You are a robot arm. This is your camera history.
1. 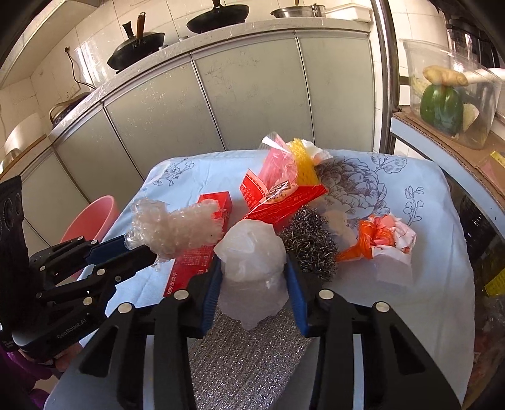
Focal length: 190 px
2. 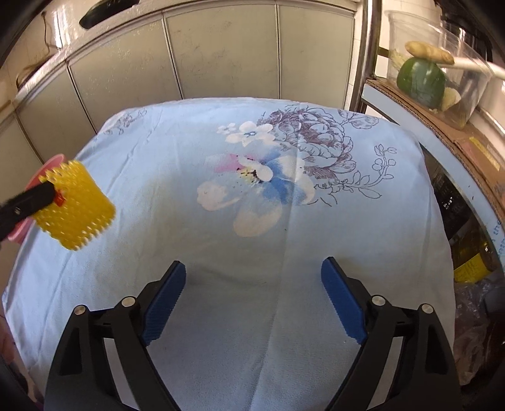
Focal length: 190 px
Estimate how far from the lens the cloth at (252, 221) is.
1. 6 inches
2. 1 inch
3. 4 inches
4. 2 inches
1
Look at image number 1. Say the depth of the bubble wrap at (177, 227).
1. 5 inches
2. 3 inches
1
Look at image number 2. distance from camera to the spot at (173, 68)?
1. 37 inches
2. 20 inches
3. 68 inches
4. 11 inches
2
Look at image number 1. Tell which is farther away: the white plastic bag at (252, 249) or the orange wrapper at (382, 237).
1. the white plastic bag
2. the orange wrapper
2
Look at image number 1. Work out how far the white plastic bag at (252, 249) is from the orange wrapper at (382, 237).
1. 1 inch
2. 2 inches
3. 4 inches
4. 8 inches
3
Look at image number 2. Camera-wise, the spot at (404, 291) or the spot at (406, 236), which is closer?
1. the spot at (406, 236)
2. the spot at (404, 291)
2
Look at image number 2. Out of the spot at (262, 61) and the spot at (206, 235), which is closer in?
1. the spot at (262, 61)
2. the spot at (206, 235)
2
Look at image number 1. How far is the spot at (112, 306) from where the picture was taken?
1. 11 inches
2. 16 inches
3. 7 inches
3
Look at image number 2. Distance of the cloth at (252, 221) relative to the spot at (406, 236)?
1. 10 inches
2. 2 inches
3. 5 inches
3
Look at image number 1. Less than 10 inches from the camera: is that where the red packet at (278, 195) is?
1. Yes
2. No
1
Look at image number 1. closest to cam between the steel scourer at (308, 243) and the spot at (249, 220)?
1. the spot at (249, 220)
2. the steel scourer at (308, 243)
1
